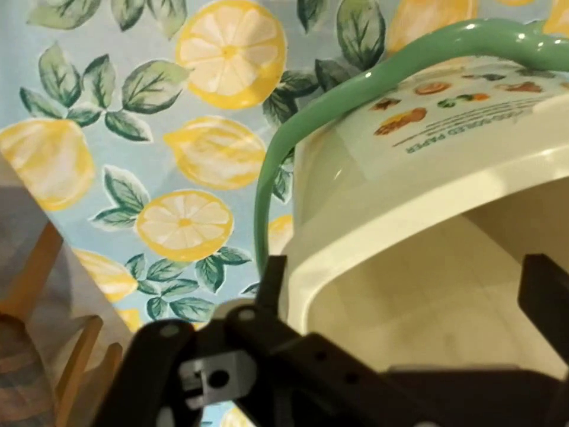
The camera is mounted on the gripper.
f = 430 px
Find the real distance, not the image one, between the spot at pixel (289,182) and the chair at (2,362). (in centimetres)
roughly 78.5 cm

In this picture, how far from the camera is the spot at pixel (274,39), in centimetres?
Roughly 31.7 cm from the viewpoint.

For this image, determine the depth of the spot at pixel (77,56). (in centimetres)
I'd say 30.9 cm.

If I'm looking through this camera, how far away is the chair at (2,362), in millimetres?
It's about 872 mm away.

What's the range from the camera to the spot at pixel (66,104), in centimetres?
Roughly 32.6 cm.

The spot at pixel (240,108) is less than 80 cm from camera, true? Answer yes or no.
Yes

